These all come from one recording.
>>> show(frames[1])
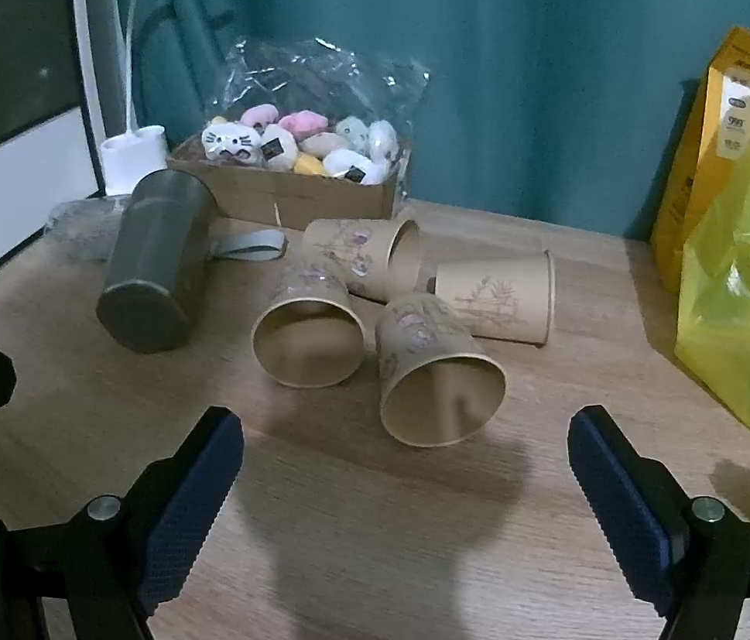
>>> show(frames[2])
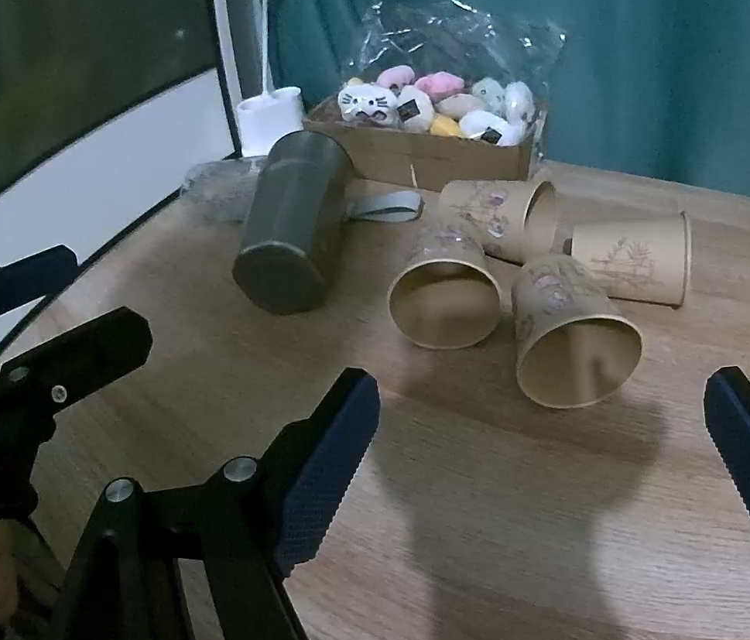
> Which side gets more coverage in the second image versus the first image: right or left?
left
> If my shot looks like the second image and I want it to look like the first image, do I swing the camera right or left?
right
